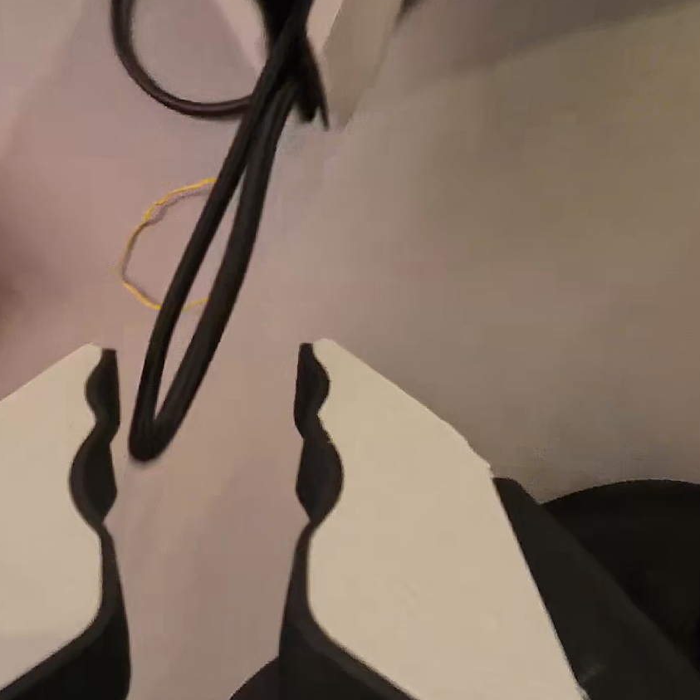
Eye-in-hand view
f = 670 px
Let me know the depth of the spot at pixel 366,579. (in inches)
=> It's about 3.0 in away.
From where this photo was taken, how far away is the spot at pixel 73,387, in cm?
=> Around 10.3 cm.
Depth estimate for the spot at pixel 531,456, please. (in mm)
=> It's roughly 195 mm from the lens.
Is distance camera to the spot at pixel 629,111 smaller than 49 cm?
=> yep
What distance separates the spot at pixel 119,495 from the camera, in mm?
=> Approximately 217 mm.
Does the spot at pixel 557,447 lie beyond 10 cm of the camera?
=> yep
